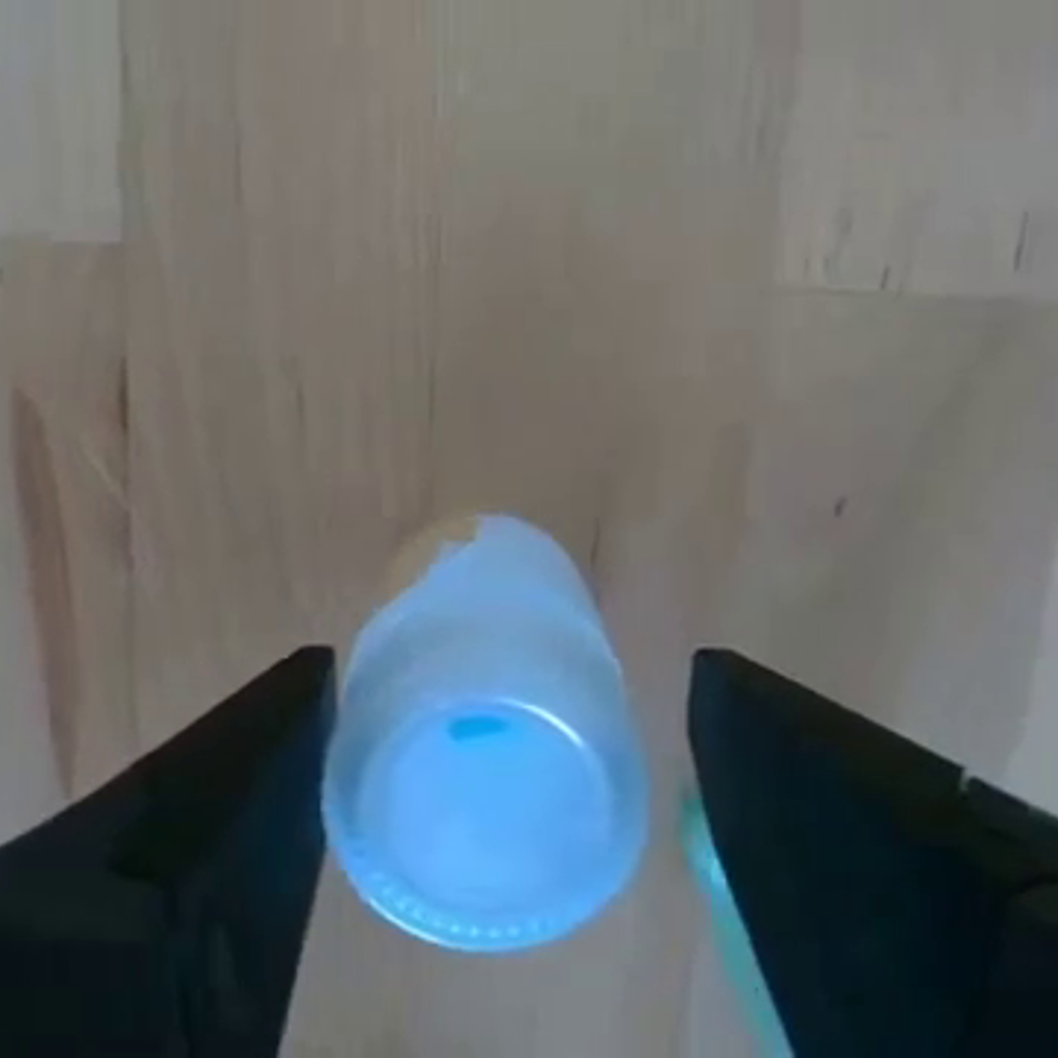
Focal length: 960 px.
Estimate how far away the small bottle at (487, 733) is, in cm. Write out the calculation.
True size ≈ 2.9 cm
Endpoints: (336, 733), (636, 733)
Size in the image = 636 − 336 = 300 px
Distance = focal length × true size / size in the image = 960 × 2.9 / 300 = 9.3 cm
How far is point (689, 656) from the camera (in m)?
0.149
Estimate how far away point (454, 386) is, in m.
0.143
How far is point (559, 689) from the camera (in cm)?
9.2
